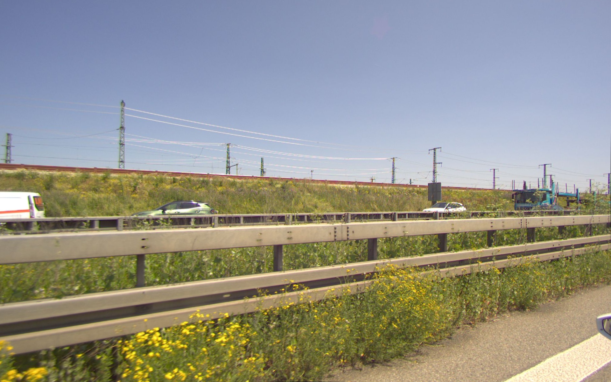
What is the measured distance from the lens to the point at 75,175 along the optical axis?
2523cm

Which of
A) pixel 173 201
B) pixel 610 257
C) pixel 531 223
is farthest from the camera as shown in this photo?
pixel 173 201

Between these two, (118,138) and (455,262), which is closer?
(455,262)

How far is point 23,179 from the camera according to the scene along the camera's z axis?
23.5 metres

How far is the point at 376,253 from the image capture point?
442cm

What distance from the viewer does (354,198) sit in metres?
33.9

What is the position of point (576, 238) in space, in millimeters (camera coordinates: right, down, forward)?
(5378, 864, 6276)

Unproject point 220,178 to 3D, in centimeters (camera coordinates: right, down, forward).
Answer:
(-878, -148, 3161)

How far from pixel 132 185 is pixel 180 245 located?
1095 inches

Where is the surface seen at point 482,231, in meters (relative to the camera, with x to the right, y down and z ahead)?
(3.02, 0.63, 5.41)

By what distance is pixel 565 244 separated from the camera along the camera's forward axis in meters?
6.12

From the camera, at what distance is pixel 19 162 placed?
25904mm

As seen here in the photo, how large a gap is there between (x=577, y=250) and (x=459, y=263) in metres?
3.53

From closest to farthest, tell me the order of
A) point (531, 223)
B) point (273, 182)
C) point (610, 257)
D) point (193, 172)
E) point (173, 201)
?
point (531, 223)
point (610, 257)
point (173, 201)
point (193, 172)
point (273, 182)

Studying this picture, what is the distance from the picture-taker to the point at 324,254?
4267 mm

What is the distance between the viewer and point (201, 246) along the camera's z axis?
9.15 ft

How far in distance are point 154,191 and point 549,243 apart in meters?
27.5

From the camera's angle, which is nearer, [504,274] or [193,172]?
[504,274]

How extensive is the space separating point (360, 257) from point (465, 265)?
1.59m

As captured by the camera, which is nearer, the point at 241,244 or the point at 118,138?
the point at 241,244

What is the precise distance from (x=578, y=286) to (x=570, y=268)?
11.5 inches

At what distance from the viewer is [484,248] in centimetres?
462

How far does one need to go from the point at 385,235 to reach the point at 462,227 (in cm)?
158
